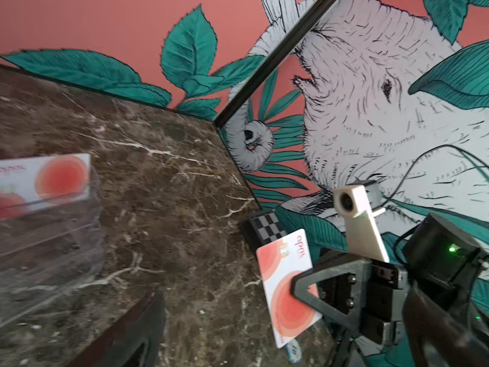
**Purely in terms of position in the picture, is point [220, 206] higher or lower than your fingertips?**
Point [220, 206] is higher in the picture.

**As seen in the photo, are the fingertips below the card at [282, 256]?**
Yes.

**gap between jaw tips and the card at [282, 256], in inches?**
Close to 5.3 inches.

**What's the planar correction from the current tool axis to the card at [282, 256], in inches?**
It's 0.1 inches right and 3.3 inches down.

